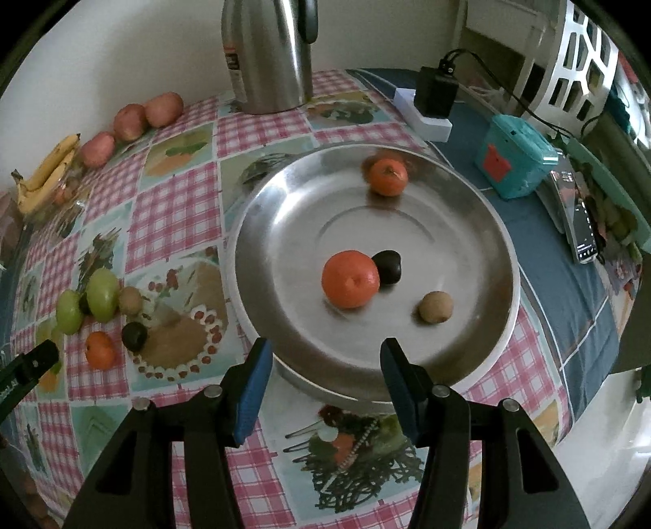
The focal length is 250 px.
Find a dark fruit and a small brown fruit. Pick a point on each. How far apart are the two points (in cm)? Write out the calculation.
Dark fruit: pixel (387, 259), depth ≈ 18.2 cm
Small brown fruit: pixel (437, 305), depth ≈ 16.8 cm
Gap in the image plane ≈ 4.9 cm
Depth gap = 18.2 − 16.8 = 1.4 cm
Total distance = √(gap in the image plane² + depth gap²) = √(4.9² + 1.4²) = 5.1 cm
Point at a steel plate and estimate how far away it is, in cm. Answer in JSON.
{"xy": [317, 208], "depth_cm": 22.7}
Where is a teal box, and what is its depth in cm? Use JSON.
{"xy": [516, 156], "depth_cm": 18.7}
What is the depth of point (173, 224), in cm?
22.8
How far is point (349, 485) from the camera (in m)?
0.130
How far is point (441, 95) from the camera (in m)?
0.222
